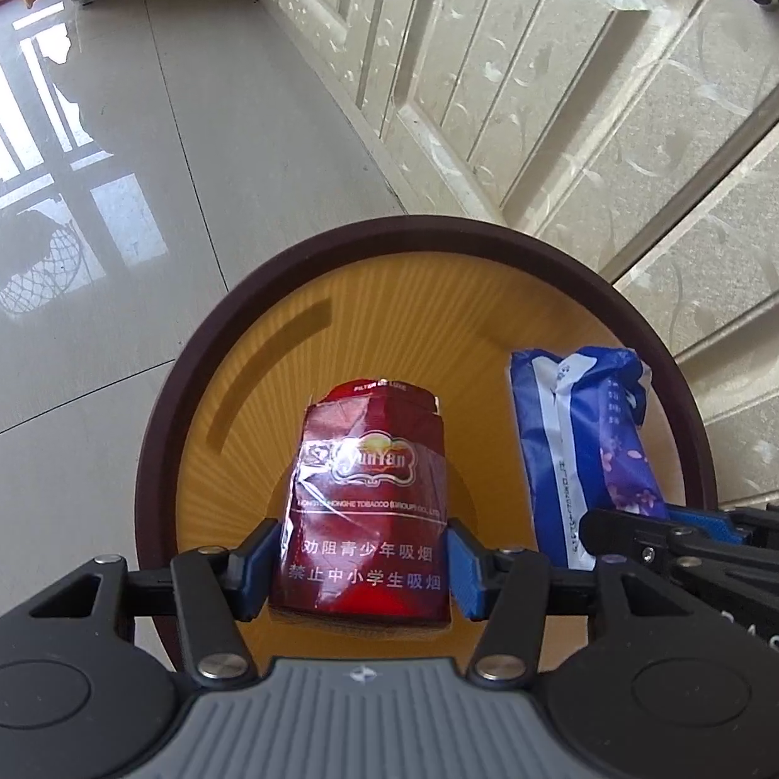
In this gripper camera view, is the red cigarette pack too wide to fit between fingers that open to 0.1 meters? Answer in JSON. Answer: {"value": false}
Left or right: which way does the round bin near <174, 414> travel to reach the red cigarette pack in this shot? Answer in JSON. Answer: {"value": "right"}
